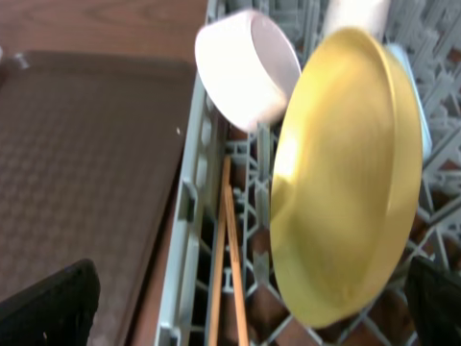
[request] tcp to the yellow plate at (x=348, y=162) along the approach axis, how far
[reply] Roughly 126 millimetres.
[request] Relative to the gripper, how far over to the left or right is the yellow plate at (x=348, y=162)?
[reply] Right 69 millimetres.
